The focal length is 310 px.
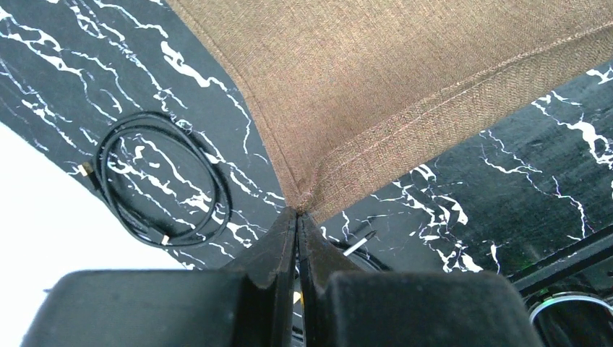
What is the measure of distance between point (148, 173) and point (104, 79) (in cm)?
10.0

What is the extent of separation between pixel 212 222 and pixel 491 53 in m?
0.29

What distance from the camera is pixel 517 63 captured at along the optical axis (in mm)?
137

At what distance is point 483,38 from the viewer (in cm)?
19.7

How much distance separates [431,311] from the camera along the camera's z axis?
3.1cm

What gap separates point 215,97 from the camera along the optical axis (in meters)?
0.28

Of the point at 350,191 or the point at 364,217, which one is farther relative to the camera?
the point at 364,217

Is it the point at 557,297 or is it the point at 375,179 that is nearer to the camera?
the point at 375,179

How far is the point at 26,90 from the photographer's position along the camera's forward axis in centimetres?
32.0

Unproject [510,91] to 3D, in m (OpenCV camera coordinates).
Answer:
(0.095, -0.039, 0.140)

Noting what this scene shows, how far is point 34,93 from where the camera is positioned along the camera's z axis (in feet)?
1.05

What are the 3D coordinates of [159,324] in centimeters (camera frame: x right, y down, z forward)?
(-1.4, 1.4, 3.0)

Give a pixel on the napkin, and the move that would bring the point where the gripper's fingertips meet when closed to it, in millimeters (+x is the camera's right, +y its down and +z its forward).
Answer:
(405, 79), offset (74, -84, 64)

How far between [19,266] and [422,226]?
19.82 inches

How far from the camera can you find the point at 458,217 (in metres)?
0.27

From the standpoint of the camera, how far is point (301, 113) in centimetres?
23.7

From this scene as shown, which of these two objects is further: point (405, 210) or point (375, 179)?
point (405, 210)

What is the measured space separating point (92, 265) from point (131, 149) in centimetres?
18.1
